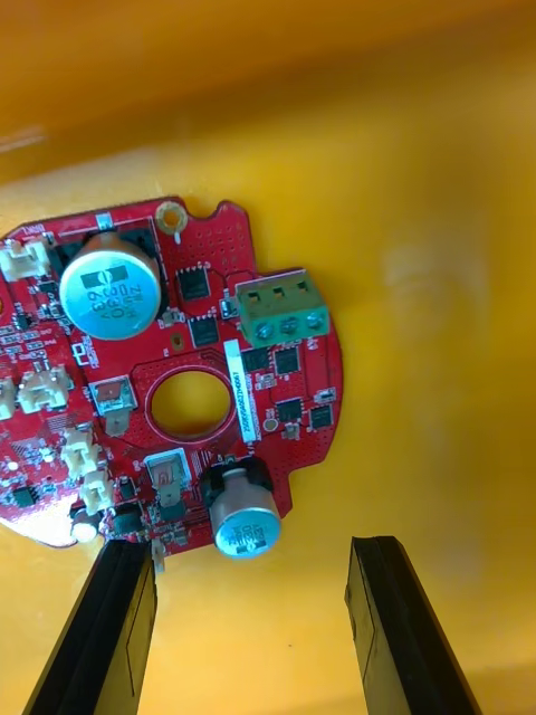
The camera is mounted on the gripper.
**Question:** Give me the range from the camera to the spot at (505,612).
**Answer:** About 15.9 cm.

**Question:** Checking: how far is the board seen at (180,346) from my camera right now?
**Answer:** About 9.7 cm.

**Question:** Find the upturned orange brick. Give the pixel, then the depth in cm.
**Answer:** Not visible.

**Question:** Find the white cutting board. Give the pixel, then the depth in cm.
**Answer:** White cutting board not found.

